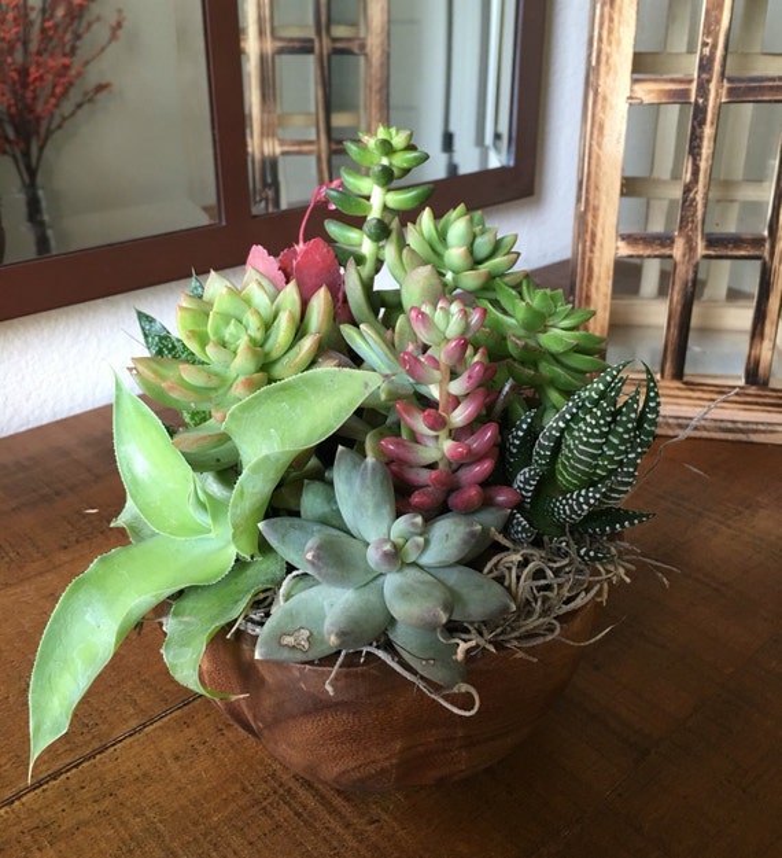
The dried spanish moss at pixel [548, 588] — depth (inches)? about 23.5 inches
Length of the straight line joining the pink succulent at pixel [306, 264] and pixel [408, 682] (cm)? about 19.7 centimeters
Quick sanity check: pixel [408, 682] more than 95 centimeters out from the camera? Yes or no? no
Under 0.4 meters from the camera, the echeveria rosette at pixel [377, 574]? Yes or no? no
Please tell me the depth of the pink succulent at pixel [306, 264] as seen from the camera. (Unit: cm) about 62.6 centimeters
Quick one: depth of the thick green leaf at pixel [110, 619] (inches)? about 22.5 inches
